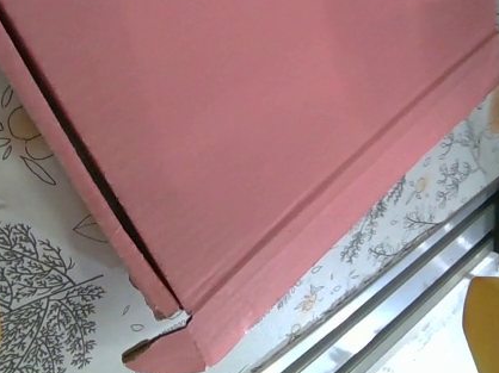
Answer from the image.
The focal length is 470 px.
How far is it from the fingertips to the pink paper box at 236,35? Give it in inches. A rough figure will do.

3 in.

